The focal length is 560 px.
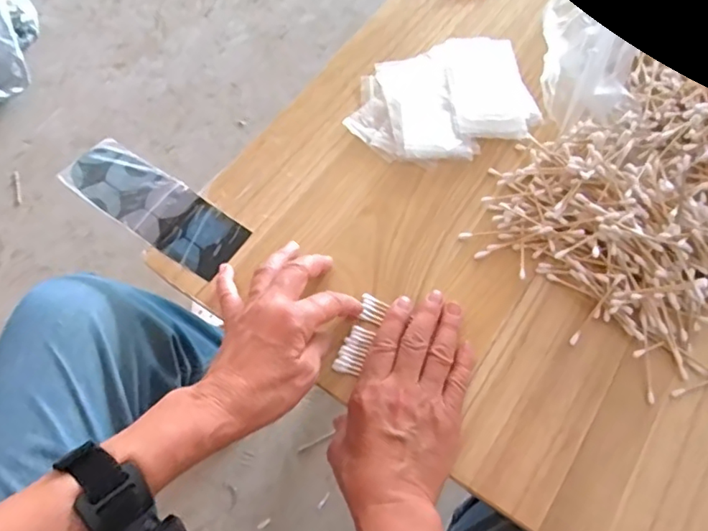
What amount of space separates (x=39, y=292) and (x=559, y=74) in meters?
0.482

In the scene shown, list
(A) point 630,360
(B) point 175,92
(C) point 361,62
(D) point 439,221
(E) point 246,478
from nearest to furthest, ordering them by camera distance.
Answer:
(A) point 630,360 < (D) point 439,221 < (C) point 361,62 < (E) point 246,478 < (B) point 175,92

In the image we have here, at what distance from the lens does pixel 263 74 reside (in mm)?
1244

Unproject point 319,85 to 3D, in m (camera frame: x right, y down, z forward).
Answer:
(-0.036, -0.186, 0.582)

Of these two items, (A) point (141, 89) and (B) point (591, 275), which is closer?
(B) point (591, 275)

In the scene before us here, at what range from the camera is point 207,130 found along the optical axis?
119.3cm

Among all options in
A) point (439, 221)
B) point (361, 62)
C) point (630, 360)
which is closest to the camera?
point (630, 360)

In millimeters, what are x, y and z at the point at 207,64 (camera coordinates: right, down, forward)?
(-331, -456, 1270)

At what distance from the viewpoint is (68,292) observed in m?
0.469

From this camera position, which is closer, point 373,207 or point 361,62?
point 373,207

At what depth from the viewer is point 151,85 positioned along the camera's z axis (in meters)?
1.251

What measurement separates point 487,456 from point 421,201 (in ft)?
0.751

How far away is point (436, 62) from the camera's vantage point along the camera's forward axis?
0.590 m

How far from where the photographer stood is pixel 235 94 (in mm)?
1225

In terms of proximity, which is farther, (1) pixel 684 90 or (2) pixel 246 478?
(2) pixel 246 478

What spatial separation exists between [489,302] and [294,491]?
56.6cm

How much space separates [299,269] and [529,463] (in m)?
0.227

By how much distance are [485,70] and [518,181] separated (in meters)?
0.135

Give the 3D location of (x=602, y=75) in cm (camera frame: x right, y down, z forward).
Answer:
(22.3, -17.1, 50.4)

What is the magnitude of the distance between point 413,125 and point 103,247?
0.766 meters

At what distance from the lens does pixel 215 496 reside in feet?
2.917

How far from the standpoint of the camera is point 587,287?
478mm

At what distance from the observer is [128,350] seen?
48.8 centimetres
